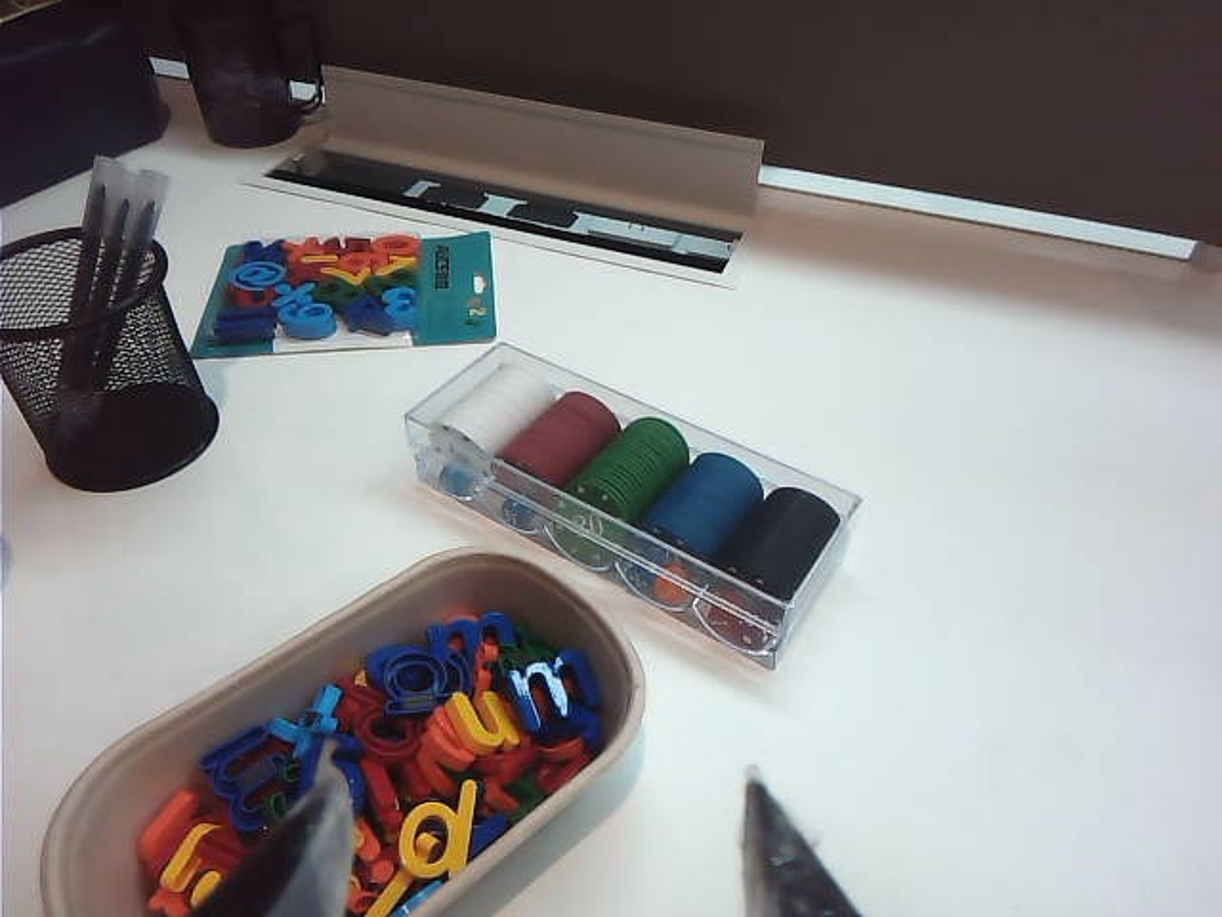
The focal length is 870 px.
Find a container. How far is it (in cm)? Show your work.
Pixel: (94, 365)
Edges: (56, 232), (139, 486)
Span in pixels = √((139 − 56)² + (486 − 232)²) = 267 px
Real span ≈ 12.9 cm
Depth = focal length × real span / span in pixels = 870 × 12.9 / 267 = 42.0 cm
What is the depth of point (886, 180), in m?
0.646
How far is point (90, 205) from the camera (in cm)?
40.6
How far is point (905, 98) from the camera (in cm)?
60.3
